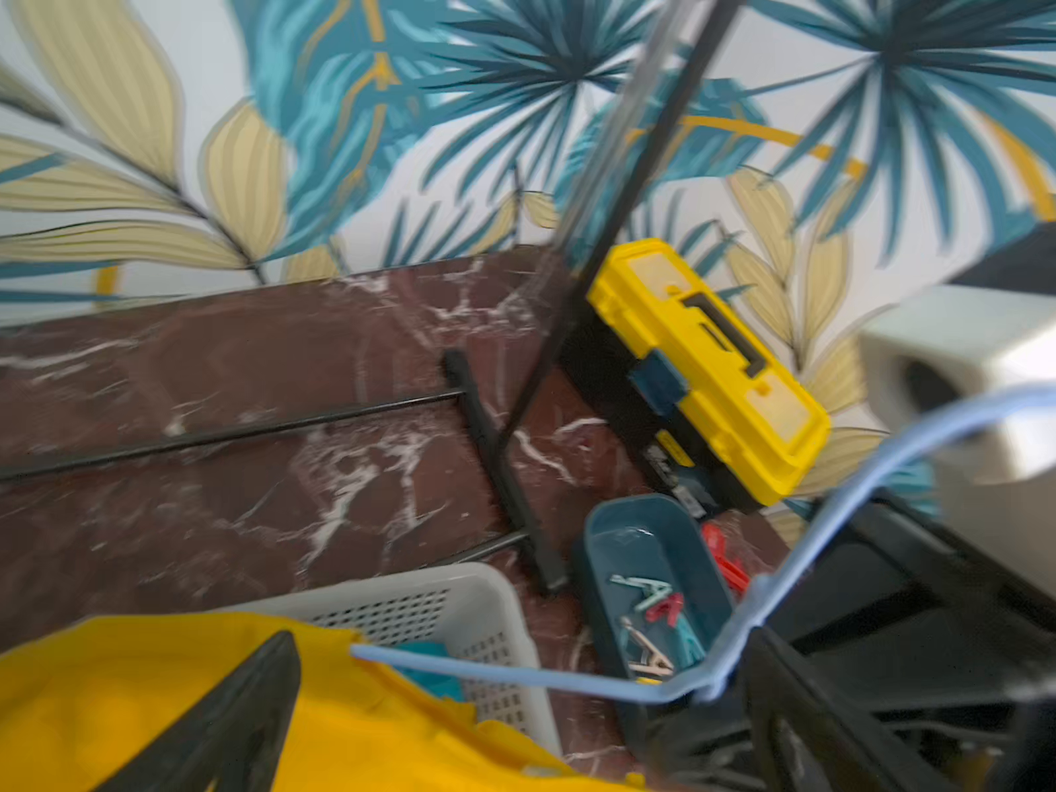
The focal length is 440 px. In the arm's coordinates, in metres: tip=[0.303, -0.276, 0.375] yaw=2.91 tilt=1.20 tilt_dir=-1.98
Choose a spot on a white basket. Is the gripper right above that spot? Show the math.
White basket: pixel (455, 604)
Spot straight below the gripper: (332, 747)
Offset right in the picture ≈ 0.069 m
Offset up in the picture ≈ 0.089 m
Picture right, in the arm's axes = (cos(yaw), sin(yaw)) = (cos(2.91), sin(2.91)) = (-0.973, 0.230)
Picture up, in the arm's axes = (-sin(yaw), cos(yaw)) = (-0.230, -0.973)
Move = offset right · picture right + offset up · picture up = 0.069 · (-0.973, 0.230) + 0.089 · (-0.230, -0.973) = (-0.088, -0.071) m
Target = tip + move = (0.303, -0.276) + (-0.088, -0.071) = (0.215, -0.347) m
Distance to move = √((-0.088)² + (-0.071)²) = 0.113 m
Lined up (within 0.02 m)? 0.113 ≥ 0.02, so no
